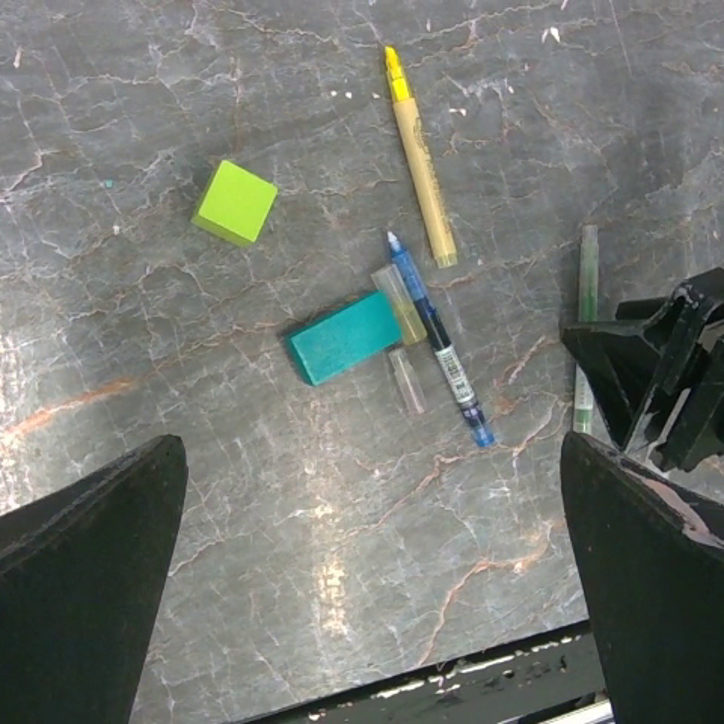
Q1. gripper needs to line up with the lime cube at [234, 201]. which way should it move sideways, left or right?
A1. Left

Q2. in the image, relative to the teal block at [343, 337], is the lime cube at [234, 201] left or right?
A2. Left

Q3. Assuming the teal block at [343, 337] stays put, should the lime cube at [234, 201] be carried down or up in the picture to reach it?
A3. Down

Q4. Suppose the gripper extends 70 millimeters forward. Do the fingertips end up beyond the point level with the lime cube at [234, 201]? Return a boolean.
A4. False

